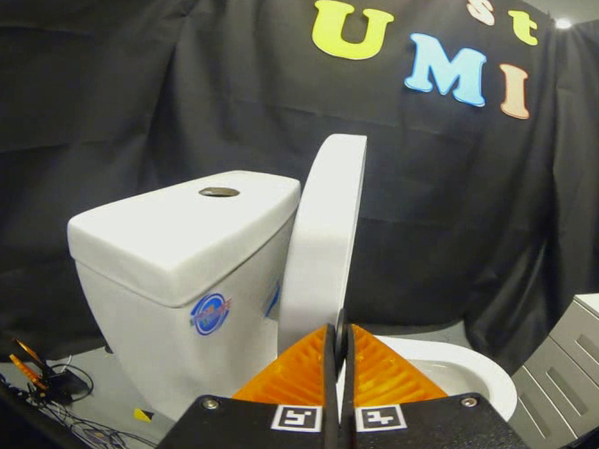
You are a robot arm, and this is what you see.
Quick one: depth of point <507, 285> in meters? Just the number.
0.99
Quick one: depth of point <369, 325> in meters? Just the number.
1.10
Quick one: depth of point <422, 259> in meters? Just the number.
1.03
Quick one: depth of point <313, 66> in meters? Just the number.
0.90
Quick one: depth of point <380, 309> in meters? Just the number.
1.08
Quick one: depth of point <444, 129> in meters? Just the number.
0.94
Let me know the depth of point <479, 313>. I need it in meters. Just the number.
1.06
